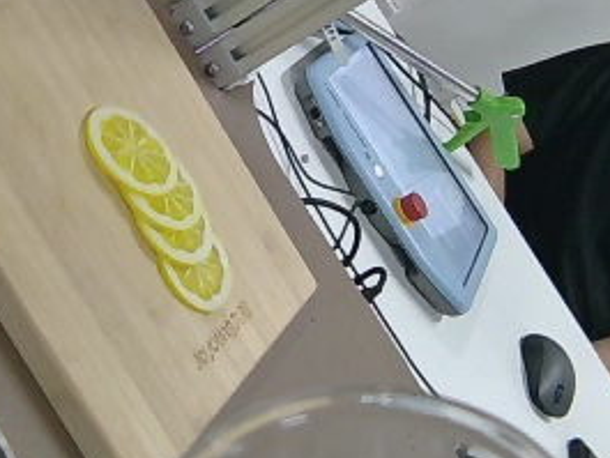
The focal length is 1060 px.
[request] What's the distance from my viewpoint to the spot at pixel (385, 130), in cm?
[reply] about 115.6 centimetres
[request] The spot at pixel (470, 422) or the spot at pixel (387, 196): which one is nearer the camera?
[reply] the spot at pixel (470, 422)
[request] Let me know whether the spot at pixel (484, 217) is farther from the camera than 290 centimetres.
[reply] no
